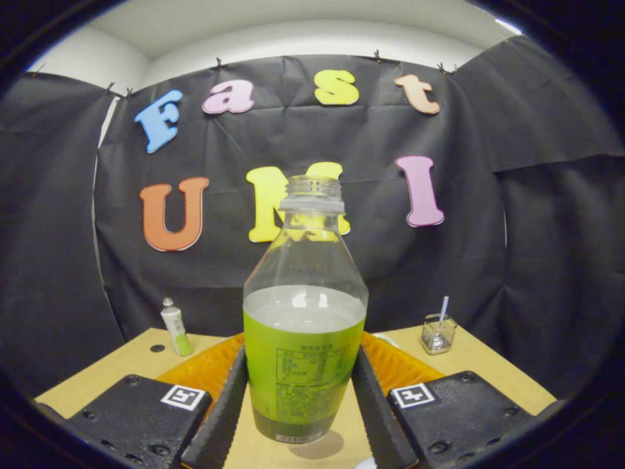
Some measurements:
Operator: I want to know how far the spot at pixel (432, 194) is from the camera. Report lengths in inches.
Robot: 30.0 inches
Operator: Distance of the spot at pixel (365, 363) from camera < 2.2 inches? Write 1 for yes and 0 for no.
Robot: 0
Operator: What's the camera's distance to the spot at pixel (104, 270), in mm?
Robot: 698 millimeters
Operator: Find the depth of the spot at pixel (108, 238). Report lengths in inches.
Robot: 27.5 inches
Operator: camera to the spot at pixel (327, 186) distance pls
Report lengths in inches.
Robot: 4.2 inches
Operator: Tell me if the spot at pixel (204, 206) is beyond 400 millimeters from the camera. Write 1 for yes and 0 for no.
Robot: 1
